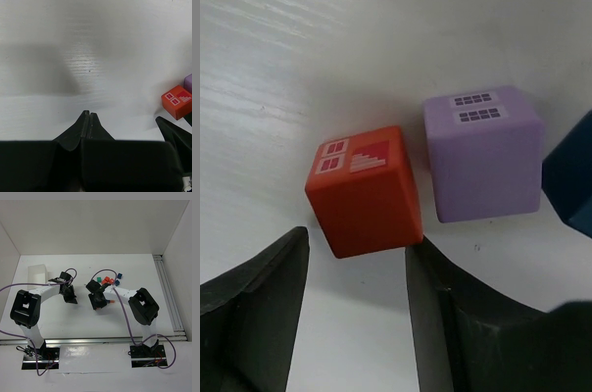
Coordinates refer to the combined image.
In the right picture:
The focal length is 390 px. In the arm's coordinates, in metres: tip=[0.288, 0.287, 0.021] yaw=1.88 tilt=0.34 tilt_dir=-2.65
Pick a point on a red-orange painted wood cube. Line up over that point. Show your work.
Red-orange painted wood cube: at (362, 195)
Spot straight below the gripper: (357, 224)
Error right in the picture ≈ 0.006 m
Error up in the picture ≈ 0.034 m
Picture right, in the arm's axes = (cos(yaw), sin(yaw)) = (cos(1.88), sin(1.88)) = (-0.304, 0.953)
Picture up, in the arm's axes = (-sin(yaw), cos(yaw)) = (-0.953, -0.304)
Move = error right · picture right + error up · picture up = 0.006 · (-0.304, 0.953) + 0.034 · (-0.953, -0.304) = (-0.034, -0.005) m
Target = tip + move = (0.288, 0.287) + (-0.034, -0.005) = (0.254, 0.282) m
Distance to move = √((-0.034)² + (-0.005)²) = 0.034 m
Lined up to begin with (within 0.02 m)? 0.034 ≥ 0.02, so no
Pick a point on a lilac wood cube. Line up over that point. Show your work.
Lilac wood cube: at (481, 156)
Spot straight below the gripper: (357, 224)
Error right in the picture ≈ 0.038 m
Error up in the picture ≈ 0.047 m
Picture right, in the arm's axes = (cos(yaw), sin(yaw)) = (cos(1.88), sin(1.88)) = (-0.304, 0.953)
Picture up, in the arm's axes = (-sin(yaw), cos(yaw)) = (-0.953, -0.304)
Move = error right · picture right + error up · picture up = 0.038 · (-0.304, 0.953) + 0.047 · (-0.953, -0.304) = (-0.056, 0.022) m
Target = tip + move = (0.288, 0.287) + (-0.056, 0.022) = (0.232, 0.309) m
Distance to move = √((-0.056)² + 0.022²) = 0.060 m
Lined up to begin with (within 0.02 m)? 0.060 ≥ 0.02, so no
